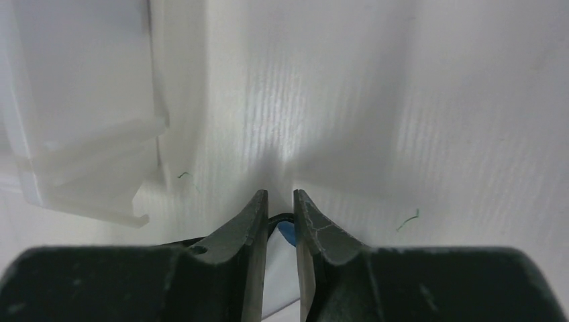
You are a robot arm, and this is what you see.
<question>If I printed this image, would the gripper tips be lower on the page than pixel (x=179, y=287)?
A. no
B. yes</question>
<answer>A</answer>
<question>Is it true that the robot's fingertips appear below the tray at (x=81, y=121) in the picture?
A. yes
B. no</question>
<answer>A</answer>
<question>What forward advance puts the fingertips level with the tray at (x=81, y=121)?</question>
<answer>0.8 cm</answer>
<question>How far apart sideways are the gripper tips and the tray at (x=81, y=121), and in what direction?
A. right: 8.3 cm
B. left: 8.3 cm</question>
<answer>B</answer>
